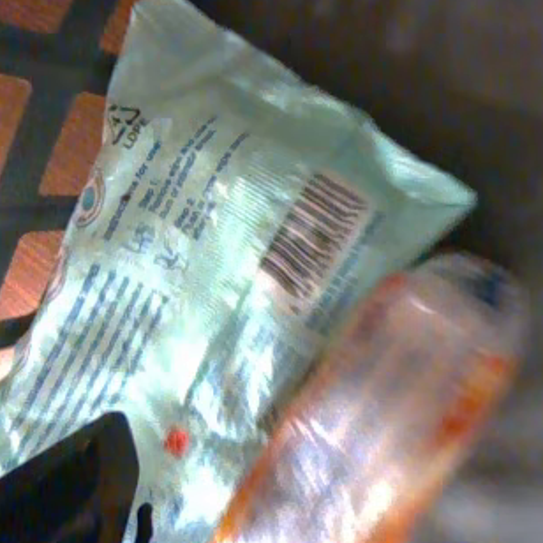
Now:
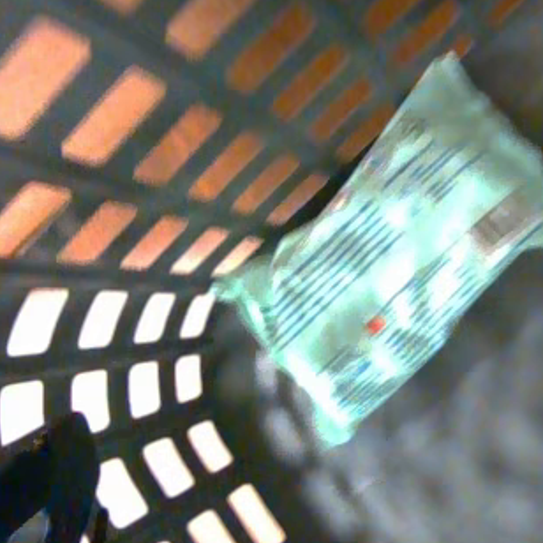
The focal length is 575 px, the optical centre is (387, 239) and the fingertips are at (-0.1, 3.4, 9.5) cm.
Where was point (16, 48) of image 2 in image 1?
out of view
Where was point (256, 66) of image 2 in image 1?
out of view
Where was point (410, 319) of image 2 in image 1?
[221, 418]
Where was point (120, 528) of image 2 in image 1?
out of view
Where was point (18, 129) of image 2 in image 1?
out of view
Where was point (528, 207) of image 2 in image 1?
[343, 194]
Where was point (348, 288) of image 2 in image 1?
[120, 397]
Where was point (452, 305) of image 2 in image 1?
[271, 383]
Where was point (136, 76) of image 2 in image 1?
out of view
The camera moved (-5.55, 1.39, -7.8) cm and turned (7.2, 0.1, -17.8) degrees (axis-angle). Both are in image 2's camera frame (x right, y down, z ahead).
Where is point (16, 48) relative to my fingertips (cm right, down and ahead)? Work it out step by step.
Same point in image 1: out of view, so can't triangulate
Depth ≈ 10.5 cm
Right of the camera = (x - centre x) * depth / focal length = (16 - 387) * 10.5 / 575 = -6.8 cm
Down from the camera = (y - centre y) * depth / focal length = (48 - 239) * 10.5 / 575 = -3.5 cm
From the fingertips = (right, down, depth) - fingertips = (-6.8, -3.5, 10.5) - (-0.1, 3.4, 9.5) = (-6.7, -6.9, 1.0) cm
Between the fingers? no
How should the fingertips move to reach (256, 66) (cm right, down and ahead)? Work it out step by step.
Same point in image 1: out of view, so can't triangulate
Depth ≈ 15.0 cm
Right of the camera = (x - centre x) * depth / focal length = (256 - 387) * 15.0 / 575 = -3.4 cm
Down from the camera = (y - centre y) * depth / focal length = (66 - 239) * 15.0 / 575 = -4.5 cm
From the fingertips = (right, down, depth) - fingertips = (-3.4, -4.5, 15.0) - (-0.1, 3.4, 9.5) = (-3.3, -7.9, 5.5) cm
Between the fingers? no
